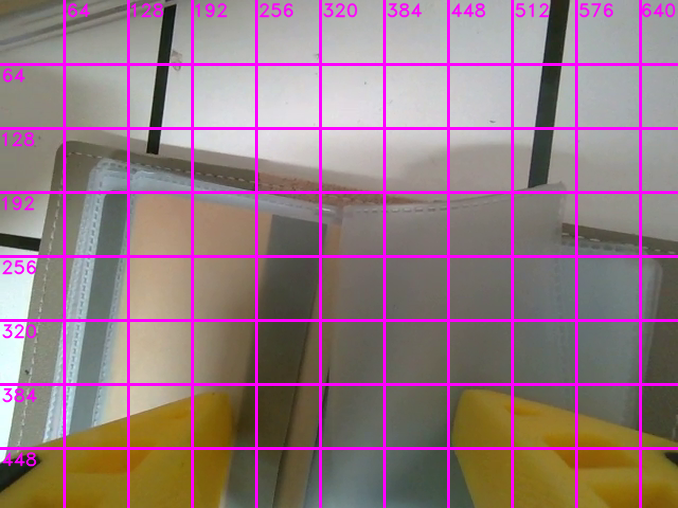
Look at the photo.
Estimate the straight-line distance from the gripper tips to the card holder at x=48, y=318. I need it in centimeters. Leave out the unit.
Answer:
8.6
